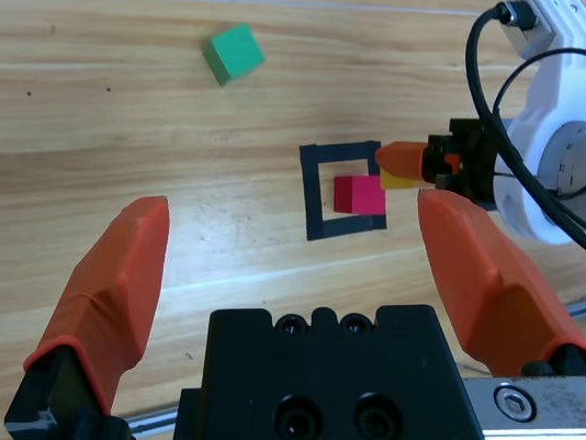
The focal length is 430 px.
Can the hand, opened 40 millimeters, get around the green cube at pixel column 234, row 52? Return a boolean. false
